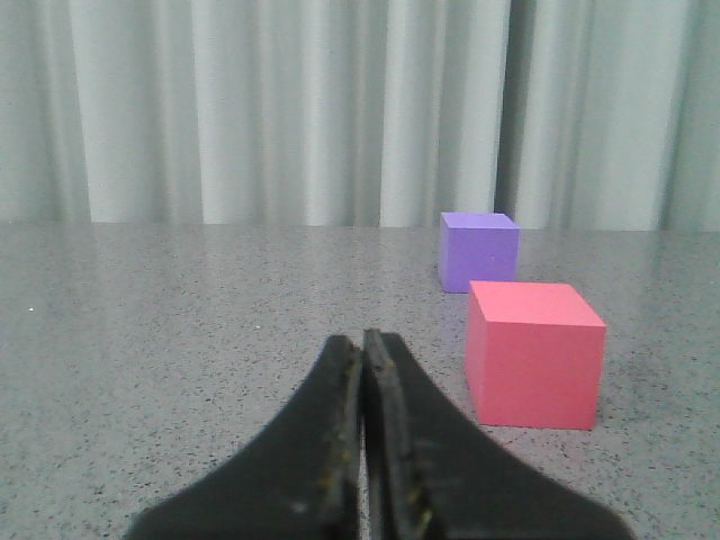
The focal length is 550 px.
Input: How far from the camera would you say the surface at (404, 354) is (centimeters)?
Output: It's 10.8cm away.
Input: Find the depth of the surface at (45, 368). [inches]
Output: It's 14.0in away.
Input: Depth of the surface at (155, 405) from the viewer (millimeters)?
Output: Somewhere near 315mm.
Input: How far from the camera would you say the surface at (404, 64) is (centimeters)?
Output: About 66.7cm from the camera.
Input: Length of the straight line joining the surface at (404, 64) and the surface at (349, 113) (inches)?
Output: My estimate is 3.6in.
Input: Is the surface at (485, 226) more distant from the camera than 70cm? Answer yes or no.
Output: no
